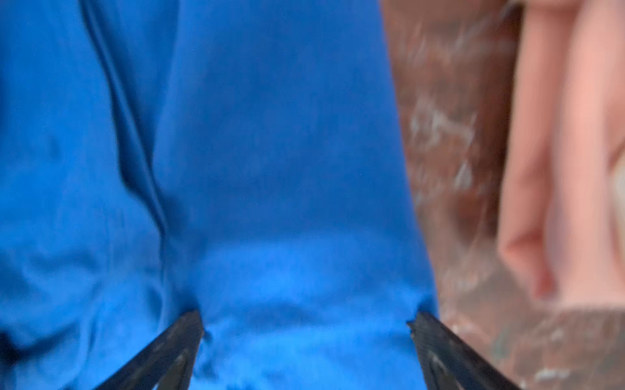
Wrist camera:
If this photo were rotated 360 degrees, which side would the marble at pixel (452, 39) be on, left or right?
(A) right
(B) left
A
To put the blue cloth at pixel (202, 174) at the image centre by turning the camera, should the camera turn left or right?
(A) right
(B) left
B
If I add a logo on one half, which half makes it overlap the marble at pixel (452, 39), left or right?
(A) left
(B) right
B
